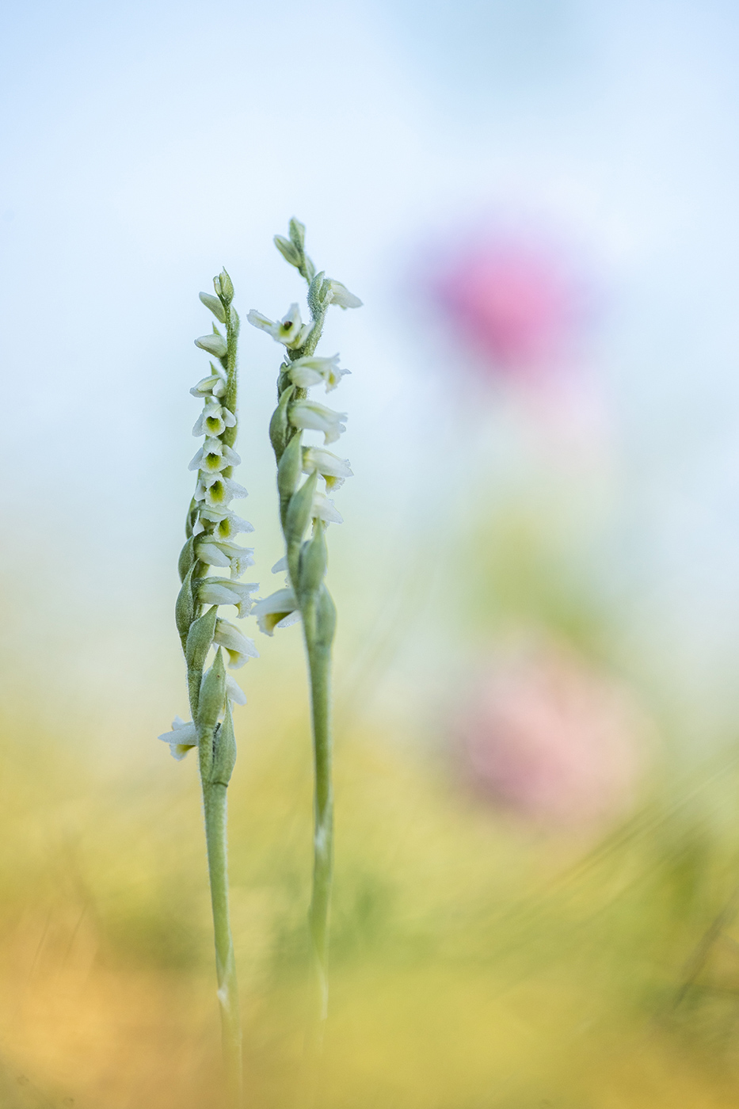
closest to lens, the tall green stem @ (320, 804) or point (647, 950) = tall green stem @ (320, 804)
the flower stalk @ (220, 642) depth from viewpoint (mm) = 150
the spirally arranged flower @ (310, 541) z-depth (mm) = 138
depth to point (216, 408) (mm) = 145
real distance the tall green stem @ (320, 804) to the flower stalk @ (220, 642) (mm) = 31
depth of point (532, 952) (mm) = 208
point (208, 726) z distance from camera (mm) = 145
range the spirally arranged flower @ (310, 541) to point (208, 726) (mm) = 32
